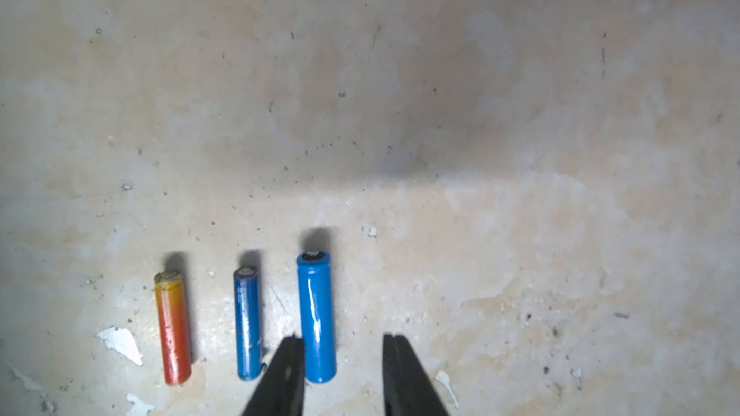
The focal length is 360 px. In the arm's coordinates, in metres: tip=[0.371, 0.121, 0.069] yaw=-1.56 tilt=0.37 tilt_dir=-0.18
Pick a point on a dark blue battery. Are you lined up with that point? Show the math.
Dark blue battery: pixel (246, 276)
Spot straight below the gripper: (321, 281)
Error right in the picture ≈ -0.029 m
Error up in the picture ≈ 0.000 m
Picture right, in the arm's axes = (cos(yaw), sin(yaw)) = (cos(-1.56), sin(-1.56)) = (0.011, -1.000)
Picture up, in the arm's axes = (-sin(yaw), cos(yaw)) = (1.000, 0.011)
Move = error right * picture right + error up * picture up = -0.029 * (0.011, -1.000) + 0.000 * (1.000, 0.011) = (0.000, 0.029) m
New position = tip + move = (0.371, 0.121) + (0.000, 0.029) = (0.371, 0.150) m
Length of the move = sqrt(0.000^2 + 0.029^2) = 0.029 m
Lined up (within 0.02 m)? 0.029 >= 0.02, so no
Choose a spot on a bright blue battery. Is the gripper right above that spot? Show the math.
Bright blue battery: pixel (313, 261)
Spot straight below the gripper: (321, 281)
Error right in the picture ≈ -0.003 m
Error up in the picture ≈ 0.007 m
Picture right, in the arm's axes = (cos(yaw), sin(yaw)) = (cos(-1.56), sin(-1.56)) = (0.011, -1.000)
Picture up, in the arm's axes = (-sin(yaw), cos(yaw)) = (1.000, 0.011)
Move = error right * picture right + error up * picture up = -0.003 * (0.011, -1.000) + 0.007 * (1.000, 0.011) = (0.007, 0.003) m
New position = tip + move = (0.371, 0.121) + (0.007, 0.003) = (0.378, 0.124) m
Length of the move = sqrt(0.007^2 + 0.003^2) = 0.008 m
Lined up (within 0.02 m)? 0.008 < 0.02, so yes
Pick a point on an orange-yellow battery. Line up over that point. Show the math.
Orange-yellow battery: pixel (172, 307)
Spot straight below the gripper: (321, 281)
Error right in the picture ≈ -0.058 m
Error up in the picture ≈ -0.009 m
Picture right, in the arm's axes = (cos(yaw), sin(yaw)) = (cos(-1.56), sin(-1.56)) = (0.011, -1.000)
Picture up, in the arm's axes = (-sin(yaw), cos(yaw)) = (1.000, 0.011)
Move = error right * picture right + error up * picture up = -0.058 * (0.011, -1.000) + (-0.009) * (1.000, 0.011) = (-0.010, 0.058) m
New position = tip + move = (0.371, 0.121) + (-0.010, 0.058) = (0.361, 0.179) m
Length of the move = sqrt((-0.010)^2 + 0.058^2) = 0.059 m
Lined up before the move (within 0.02 m)? 0.059 >= 0.02, so no
